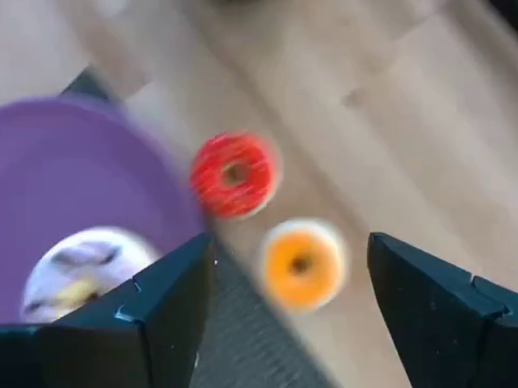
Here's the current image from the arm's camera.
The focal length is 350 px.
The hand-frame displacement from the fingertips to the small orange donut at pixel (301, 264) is 0.9 cm right, 4.8 cm down and 7.1 cm forward.
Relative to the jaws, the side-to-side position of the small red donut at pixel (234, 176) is 2.8 cm left.
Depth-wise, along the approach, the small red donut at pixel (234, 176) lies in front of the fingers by 9.4 cm.
